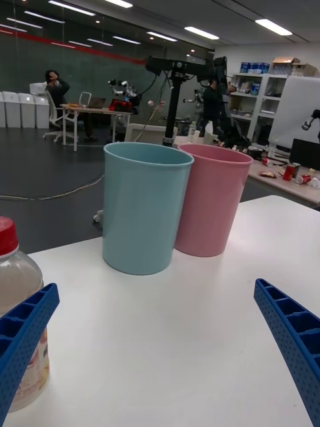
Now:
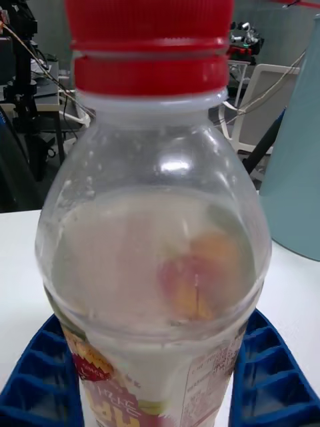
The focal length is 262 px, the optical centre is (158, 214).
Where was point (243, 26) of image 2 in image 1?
[122, 83]
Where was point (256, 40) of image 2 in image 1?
[135, 95]
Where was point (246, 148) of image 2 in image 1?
hidden
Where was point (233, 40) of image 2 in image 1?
[116, 93]
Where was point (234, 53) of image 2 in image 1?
[117, 105]
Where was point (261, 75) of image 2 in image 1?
[132, 131]
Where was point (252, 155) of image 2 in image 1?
hidden
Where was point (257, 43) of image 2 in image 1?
[136, 97]
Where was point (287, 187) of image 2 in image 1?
[108, 234]
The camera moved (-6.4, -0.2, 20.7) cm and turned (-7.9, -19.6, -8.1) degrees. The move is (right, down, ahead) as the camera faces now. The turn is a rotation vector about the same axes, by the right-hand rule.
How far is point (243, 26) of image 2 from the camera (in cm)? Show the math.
In image 1: (122, 83)
Lens distortion: small
Without the rotation = (122, 83) rotated by (7.9, 19.6, 8.1) degrees = (237, 32)
Disparity in x = 237 - 243 = -6 px, too small to triangulate
Depth ≈ 476.7 cm
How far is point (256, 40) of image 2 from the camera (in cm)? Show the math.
In image 1: (135, 95)
Lens distortion: small
Without the rotation = (135, 95) rotated by (7.9, 19.6, 8.1) degrees = (250, 46)
Disparity in x = 250 - 256 = -6 px, too small to triangulate
Depth ≈ 487.3 cm
